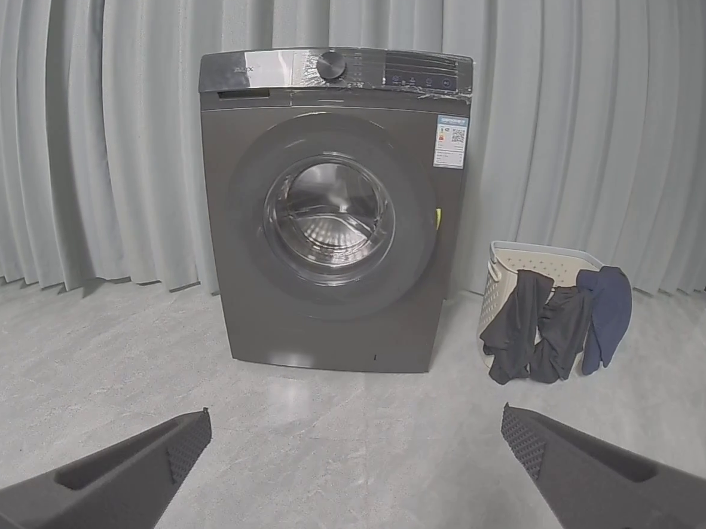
Estimate the washing machine's real width, not how big it looks in the image.
Answer: 23.4 inches
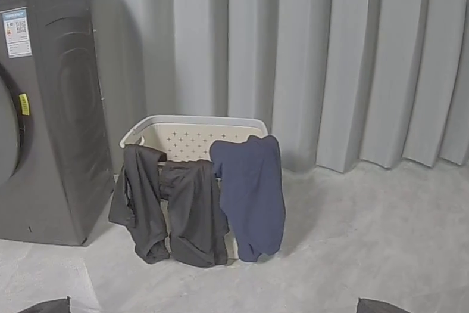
Estimate the black garment at pixel (196, 215)'s real width, not how big it looks in the image.
Answer: 5.3 inches
